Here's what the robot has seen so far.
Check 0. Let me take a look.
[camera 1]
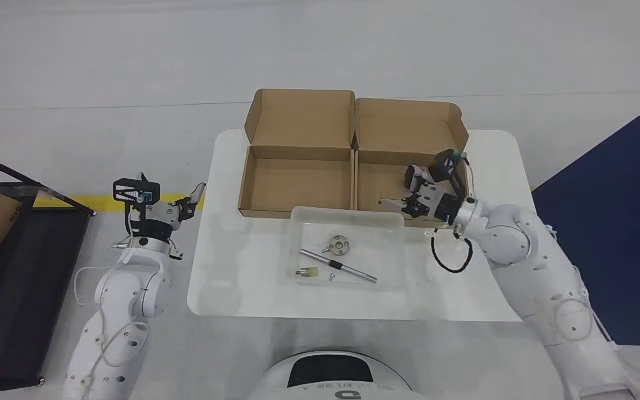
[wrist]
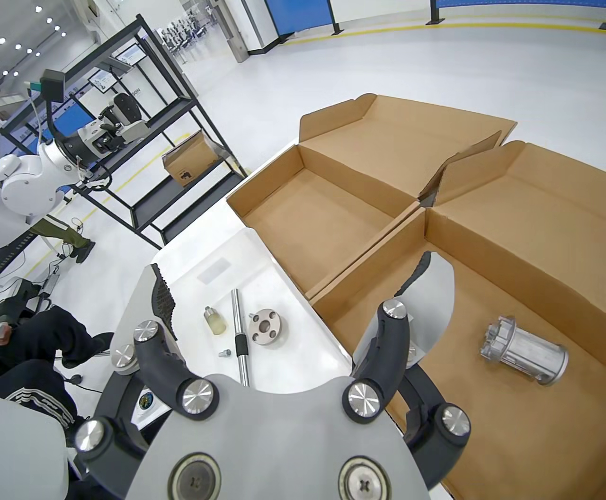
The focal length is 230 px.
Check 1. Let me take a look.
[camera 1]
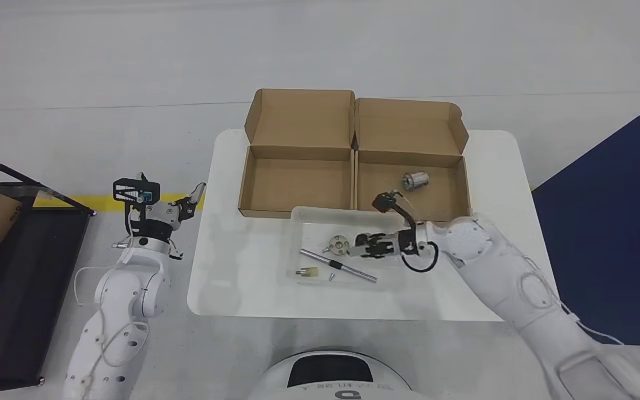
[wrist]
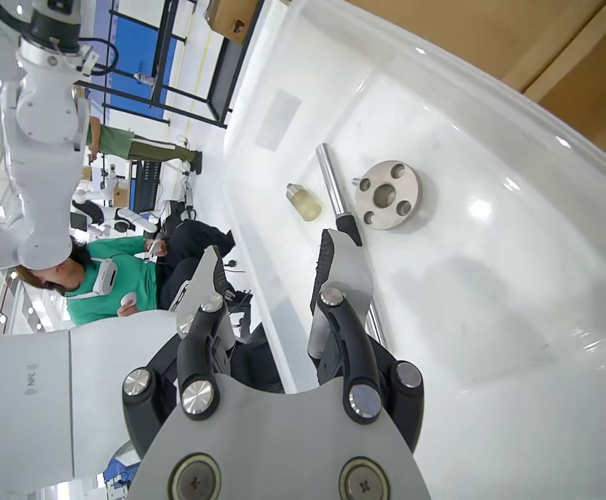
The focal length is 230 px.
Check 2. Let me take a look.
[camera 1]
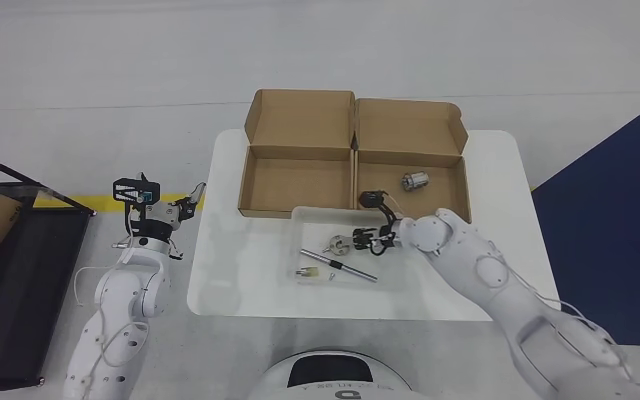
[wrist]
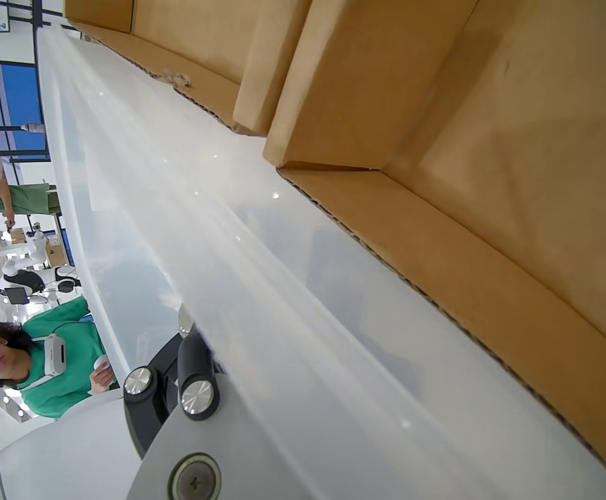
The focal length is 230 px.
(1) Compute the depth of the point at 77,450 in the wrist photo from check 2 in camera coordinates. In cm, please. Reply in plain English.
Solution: It's 29.6 cm away.
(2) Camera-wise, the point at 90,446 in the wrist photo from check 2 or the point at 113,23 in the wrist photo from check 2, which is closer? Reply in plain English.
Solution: Closer: the point at 113,23 in the wrist photo from check 2
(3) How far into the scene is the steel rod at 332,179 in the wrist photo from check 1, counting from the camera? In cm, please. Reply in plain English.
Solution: 25.1 cm, roughly.
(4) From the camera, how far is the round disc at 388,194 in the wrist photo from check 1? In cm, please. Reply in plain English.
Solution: I'd say 19.5 cm.
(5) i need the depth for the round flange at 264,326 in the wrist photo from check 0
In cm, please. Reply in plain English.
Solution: The depth is 38.4 cm.
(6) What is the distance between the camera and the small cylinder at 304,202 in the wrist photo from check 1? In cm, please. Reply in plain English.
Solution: It's 27.4 cm away.
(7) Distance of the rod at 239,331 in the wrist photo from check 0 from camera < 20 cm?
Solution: No
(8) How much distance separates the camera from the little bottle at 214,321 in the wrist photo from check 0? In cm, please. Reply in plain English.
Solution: About 41.5 cm.
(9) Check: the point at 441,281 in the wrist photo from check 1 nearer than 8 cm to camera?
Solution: No
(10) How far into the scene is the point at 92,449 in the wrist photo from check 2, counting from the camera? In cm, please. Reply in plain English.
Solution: The camera is 30.2 cm from the point at 92,449 in the wrist photo from check 2.
